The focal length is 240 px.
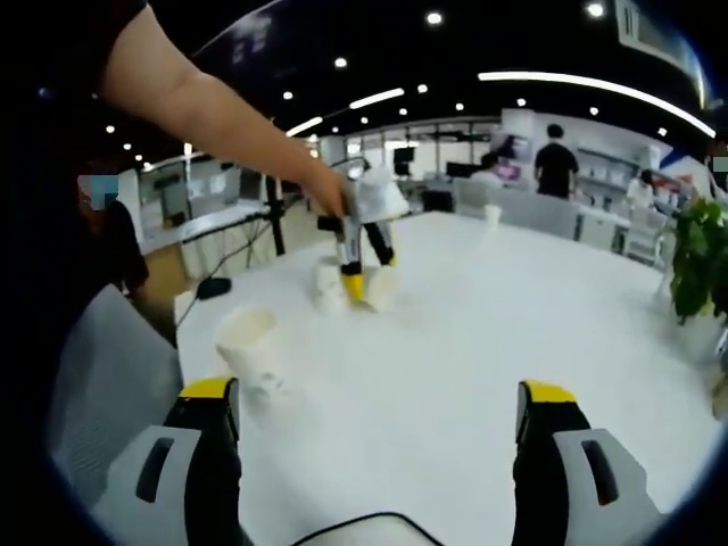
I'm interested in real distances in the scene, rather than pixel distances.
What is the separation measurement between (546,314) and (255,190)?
0.789 m

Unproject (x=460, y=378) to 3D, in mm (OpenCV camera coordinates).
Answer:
(119, 139, 290)

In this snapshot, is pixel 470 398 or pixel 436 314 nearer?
pixel 470 398

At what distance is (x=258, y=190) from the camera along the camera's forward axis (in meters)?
0.578

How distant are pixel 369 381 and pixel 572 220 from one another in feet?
3.991

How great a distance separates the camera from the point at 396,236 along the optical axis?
92.4 cm

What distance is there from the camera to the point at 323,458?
200 mm

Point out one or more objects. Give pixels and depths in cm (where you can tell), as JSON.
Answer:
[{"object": "lone cup", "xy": [251, 340]}, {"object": "white table", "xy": [478, 340], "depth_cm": 35.6}, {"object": "leafy plant", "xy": [698, 262]}, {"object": "small cup", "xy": [490, 213], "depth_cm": 99.1}, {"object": "grey chair", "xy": [92, 374]}]

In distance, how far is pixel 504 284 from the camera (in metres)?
0.521

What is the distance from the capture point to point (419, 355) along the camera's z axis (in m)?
0.339

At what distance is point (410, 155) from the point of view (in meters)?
4.748

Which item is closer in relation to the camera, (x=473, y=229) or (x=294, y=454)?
(x=294, y=454)

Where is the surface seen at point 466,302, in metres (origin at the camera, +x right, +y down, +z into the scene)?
(0.196, 0.054, 0.467)

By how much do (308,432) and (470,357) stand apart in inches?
9.70

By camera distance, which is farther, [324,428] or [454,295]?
[454,295]

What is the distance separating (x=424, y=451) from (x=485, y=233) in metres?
0.913

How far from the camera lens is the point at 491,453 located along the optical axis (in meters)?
0.182

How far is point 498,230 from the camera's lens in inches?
38.36
